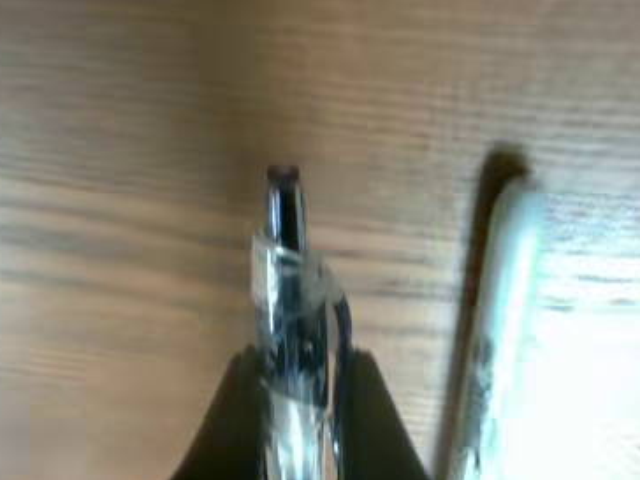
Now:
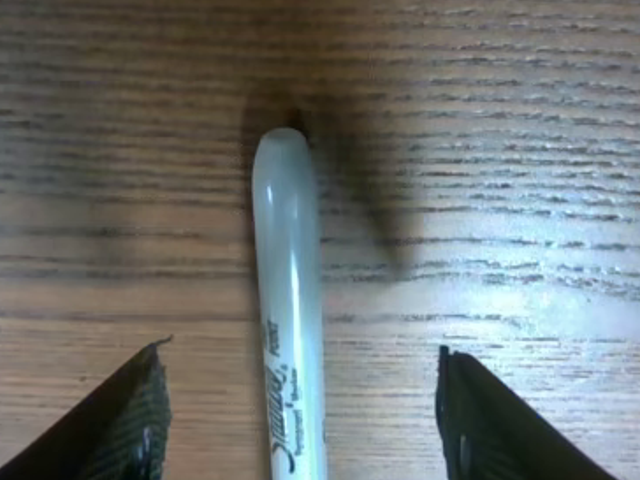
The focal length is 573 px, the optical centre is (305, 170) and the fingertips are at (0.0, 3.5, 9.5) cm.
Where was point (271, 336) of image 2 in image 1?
[485, 349]
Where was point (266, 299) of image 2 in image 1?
[491, 315]
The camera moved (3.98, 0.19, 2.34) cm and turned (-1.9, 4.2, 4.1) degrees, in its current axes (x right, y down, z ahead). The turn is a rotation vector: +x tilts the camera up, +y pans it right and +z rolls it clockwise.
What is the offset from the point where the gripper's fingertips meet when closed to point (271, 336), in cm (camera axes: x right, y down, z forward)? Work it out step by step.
Same point in image 1: (485, 349)
Lens distortion: small
With the camera's turn undone = (485, 349) rotated by (1.9, -4.2, -4.1) degrees = (450, 314)
Disparity in x = 450 - 271 = 179 px
Pixels from centre = 450 - 305 = 145 px
Depth = (focal length · move right - pixels from centre · move ahead) / disparity = (573 · 3.98 - 145 · 2.34) / 179 = (2280.54 - 339.3) / 179 = 1941.24 / 179 = 10.8 cm
Right of the camera = (x - centre x) · depth / focal length = (271 - 305) · 10.8 / 573 = -0.6 cm
Down from the camera = (y - centre y) · depth / focal length = (336 - 170) · 10.8 / 573 = 3.1 cm
Offset = (right, down, depth) - fingertips = (-0.6, 3.1, 10.8) - (0.0, 3.5, 9.5) = (-0.6, -0.4, 1.3) cm
Between the fingers? maybe
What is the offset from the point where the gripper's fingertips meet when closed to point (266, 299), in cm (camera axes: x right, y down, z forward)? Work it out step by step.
Same point in image 1: (491, 315)
Lens distortion: small
With the camera's turn undone = (491, 315) rotated by (1.9, -4.2, -4.1) degrees = (453, 280)
Disparity in x = 453 - 266 = 187 px
Pixels from centre = 453 - 305 = 148 px
Depth = (focal length · move right - pixels from centre · move ahead) / disparity = (573 · 3.98 - 148 · 2.34) / 187 = (2280.54 - 346.32) / 187 = 1934.22 / 187 = 10.3 cm
Right of the camera = (x - centre x) · depth / focal length = (266 - 305) · 10.3 / 573 = -0.7 cm
Down from the camera = (y - centre y) · depth / focal length = (299 - 170) · 10.3 / 573 = 2.3 cm
Offset = (right, down, depth) - fingertips = (-0.7, 2.3, 10.3) - (0.0, 3.5, 9.5) = (-0.7, -1.2, 0.8) cm
Between the fingers? maybe
